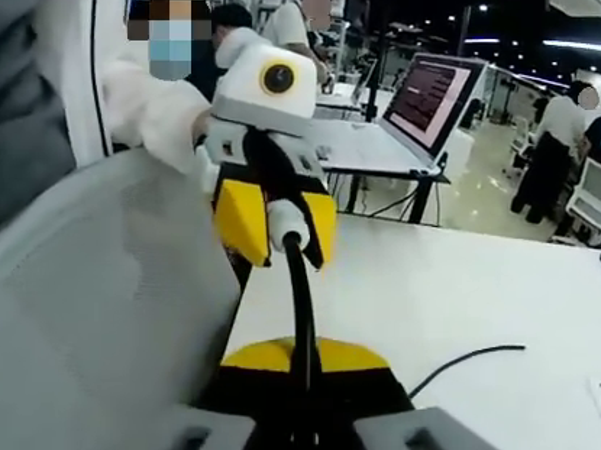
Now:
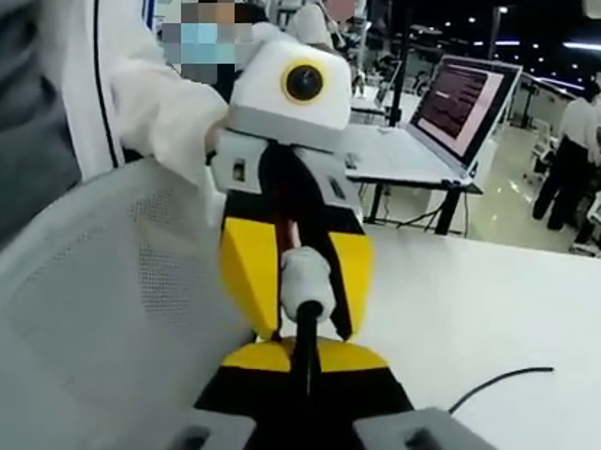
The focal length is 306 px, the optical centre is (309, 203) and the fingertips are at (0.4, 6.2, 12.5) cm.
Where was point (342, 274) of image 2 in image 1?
[314, 222]
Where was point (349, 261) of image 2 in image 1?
[318, 213]
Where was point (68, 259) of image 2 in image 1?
[67, 237]
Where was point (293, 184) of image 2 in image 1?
[270, 159]
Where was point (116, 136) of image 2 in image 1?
[107, 130]
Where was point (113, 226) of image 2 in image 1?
[106, 209]
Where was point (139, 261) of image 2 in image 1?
[129, 244]
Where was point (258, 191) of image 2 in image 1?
[244, 163]
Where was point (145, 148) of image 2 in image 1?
[134, 139]
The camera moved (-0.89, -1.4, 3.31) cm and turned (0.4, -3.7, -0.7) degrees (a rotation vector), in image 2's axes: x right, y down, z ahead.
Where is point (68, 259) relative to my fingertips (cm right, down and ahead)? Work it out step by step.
Same point in image 1: (67, 237)
Lens distortion: too large to triangulate
Estimated depth ≈ 17.4 cm
Right of the camera ≈ -18.0 cm
Down from the camera ≈ 4.2 cm
Offset = (right, down, depth) − fingertips = (-18.0, 4.2, 17.4) − (0.4, 6.2, 12.5) = (-18.4, -2.0, 4.9) cm
Between the fingers? no
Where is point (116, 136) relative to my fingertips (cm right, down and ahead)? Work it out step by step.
Same point in image 1: (107, 130)
Lens distortion: too large to triangulate
Estimated depth ≈ 25.4 cm
Right of the camera ≈ -19.1 cm
Down from the camera ≈ -6.6 cm
Offset = (right, down, depth) − fingertips = (-19.1, -6.6, 25.4) − (0.4, 6.2, 12.5) = (-19.5, -12.8, 12.9) cm
Between the fingers? no
